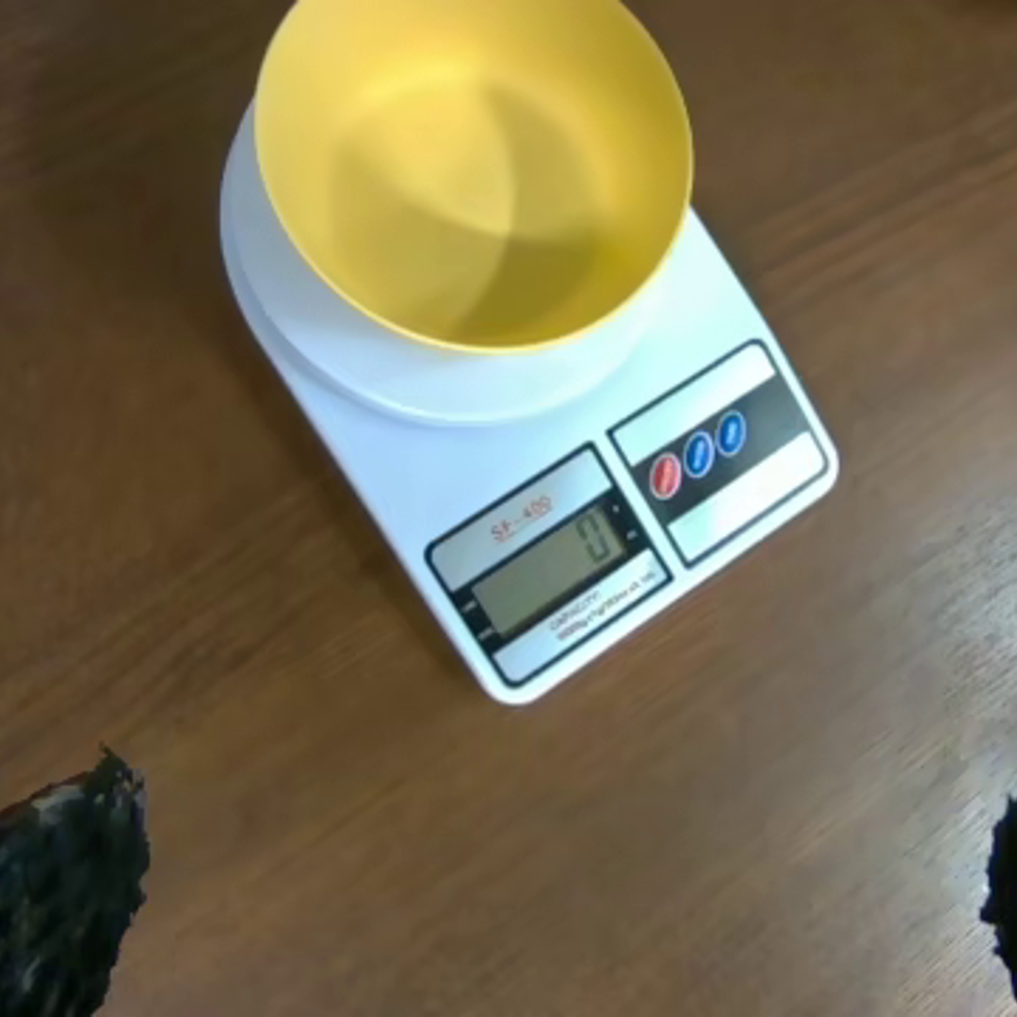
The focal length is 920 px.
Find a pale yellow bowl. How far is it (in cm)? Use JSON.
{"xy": [473, 170], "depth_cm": 29.2}
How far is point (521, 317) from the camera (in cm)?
28.7
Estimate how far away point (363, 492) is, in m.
0.293
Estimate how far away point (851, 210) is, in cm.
36.8
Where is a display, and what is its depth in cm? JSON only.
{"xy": [555, 552], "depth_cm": 30.7}
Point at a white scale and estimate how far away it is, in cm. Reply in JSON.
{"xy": [611, 538], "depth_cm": 31.3}
